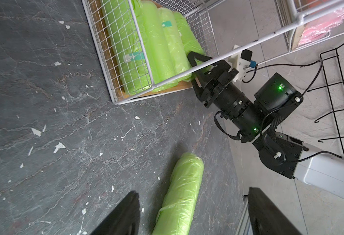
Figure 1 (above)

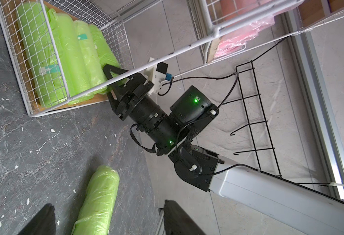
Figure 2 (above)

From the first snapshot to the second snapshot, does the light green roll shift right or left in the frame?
left
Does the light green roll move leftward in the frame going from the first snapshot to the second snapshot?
yes
